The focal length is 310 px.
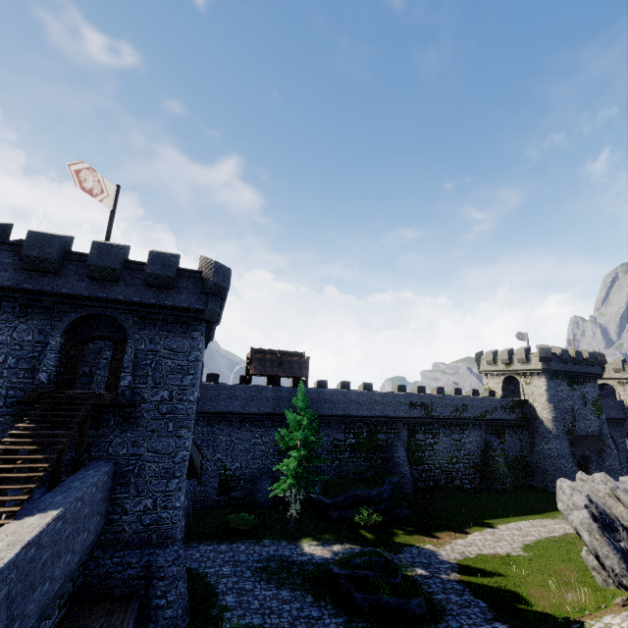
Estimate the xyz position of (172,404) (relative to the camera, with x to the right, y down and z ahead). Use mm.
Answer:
(-7169, 4589, 15875)

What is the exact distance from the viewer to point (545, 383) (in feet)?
131

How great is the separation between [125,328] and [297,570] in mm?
16886

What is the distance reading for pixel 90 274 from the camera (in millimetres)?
15102

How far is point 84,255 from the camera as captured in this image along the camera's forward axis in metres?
15.5

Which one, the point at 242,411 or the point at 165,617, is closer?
the point at 165,617

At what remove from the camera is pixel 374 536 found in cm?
2277

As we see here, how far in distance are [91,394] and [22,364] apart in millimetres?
4117

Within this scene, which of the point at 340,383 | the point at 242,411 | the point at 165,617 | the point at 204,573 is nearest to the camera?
the point at 165,617

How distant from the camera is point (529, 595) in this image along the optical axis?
54.4ft

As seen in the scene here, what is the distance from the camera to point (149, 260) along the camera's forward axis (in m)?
15.9

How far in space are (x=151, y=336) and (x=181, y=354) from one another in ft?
5.71

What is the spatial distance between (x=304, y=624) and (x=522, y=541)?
1849 cm

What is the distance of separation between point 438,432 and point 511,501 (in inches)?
356

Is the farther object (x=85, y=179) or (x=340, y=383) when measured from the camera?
(x=340, y=383)

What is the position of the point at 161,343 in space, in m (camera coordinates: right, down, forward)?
(-7.90, 1.55, 16.25)

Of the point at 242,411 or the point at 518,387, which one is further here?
the point at 518,387

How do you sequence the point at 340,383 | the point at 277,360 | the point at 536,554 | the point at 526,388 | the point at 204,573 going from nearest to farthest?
the point at 204,573
the point at 536,554
the point at 277,360
the point at 340,383
the point at 526,388

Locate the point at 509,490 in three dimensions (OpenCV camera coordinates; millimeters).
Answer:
(22366, 20124, 35875)

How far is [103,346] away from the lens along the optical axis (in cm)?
2227

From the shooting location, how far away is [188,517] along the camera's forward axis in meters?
23.4

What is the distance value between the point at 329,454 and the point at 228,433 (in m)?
10.5

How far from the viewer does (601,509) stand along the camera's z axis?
1639 cm
